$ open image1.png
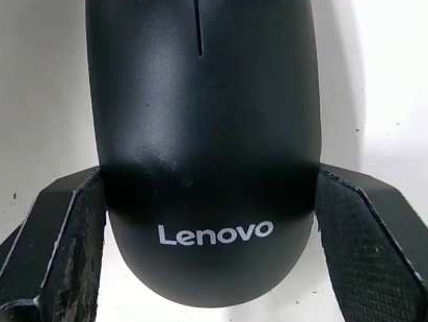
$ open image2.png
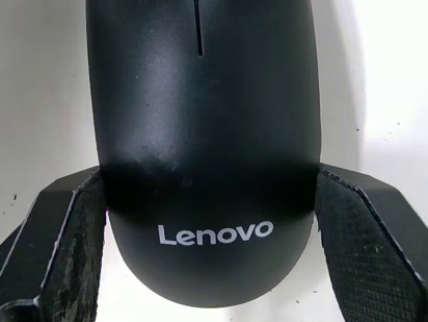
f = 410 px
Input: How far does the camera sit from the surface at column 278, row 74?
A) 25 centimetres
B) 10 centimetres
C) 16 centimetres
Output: B)
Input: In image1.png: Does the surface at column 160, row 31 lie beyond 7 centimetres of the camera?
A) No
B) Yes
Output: B)
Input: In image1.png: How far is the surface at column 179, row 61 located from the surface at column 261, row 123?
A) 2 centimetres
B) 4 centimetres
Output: A)
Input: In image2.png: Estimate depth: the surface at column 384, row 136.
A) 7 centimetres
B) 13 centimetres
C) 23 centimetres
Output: B)
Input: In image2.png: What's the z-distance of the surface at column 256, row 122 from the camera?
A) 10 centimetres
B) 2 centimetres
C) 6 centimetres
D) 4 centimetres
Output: A)
